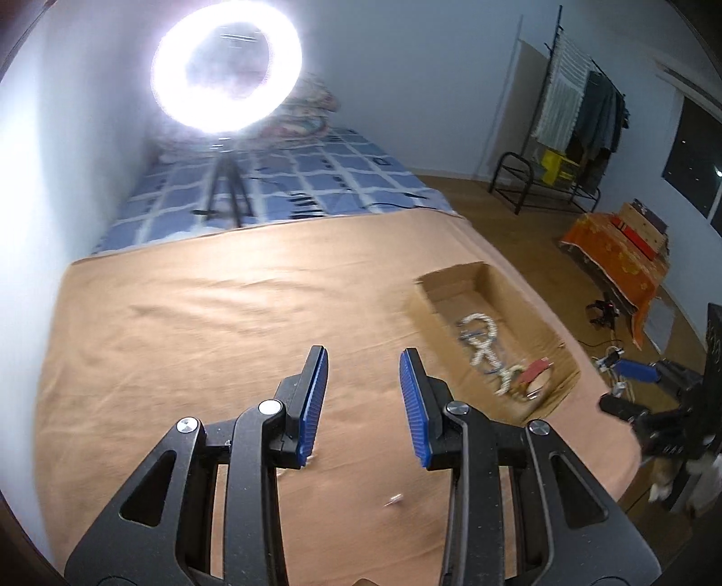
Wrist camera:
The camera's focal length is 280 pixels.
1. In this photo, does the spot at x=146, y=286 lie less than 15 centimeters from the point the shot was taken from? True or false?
false
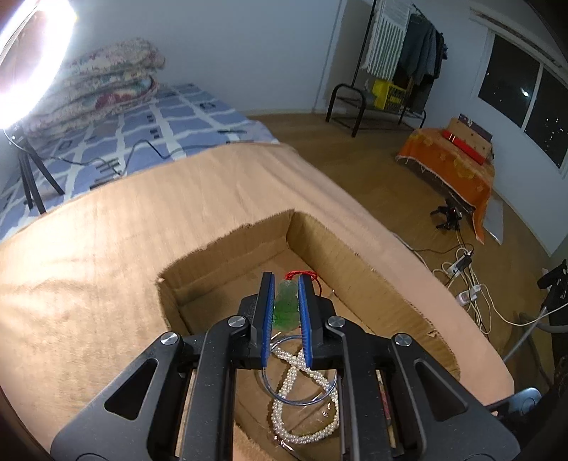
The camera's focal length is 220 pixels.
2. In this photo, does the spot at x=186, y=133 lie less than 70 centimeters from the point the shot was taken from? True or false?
true
